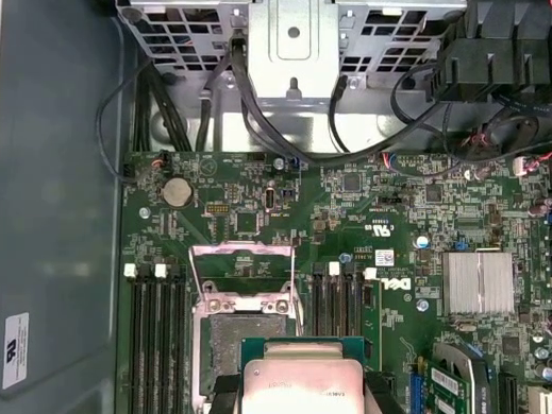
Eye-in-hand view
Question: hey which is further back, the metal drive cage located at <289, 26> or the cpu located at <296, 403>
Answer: metal drive cage

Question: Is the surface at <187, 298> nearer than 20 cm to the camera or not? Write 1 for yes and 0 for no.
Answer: 0

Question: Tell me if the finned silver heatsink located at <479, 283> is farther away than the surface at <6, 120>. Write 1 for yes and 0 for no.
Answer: 1

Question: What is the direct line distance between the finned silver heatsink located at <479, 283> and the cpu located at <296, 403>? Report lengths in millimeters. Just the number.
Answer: 194

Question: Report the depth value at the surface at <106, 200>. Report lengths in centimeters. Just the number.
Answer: 27.9

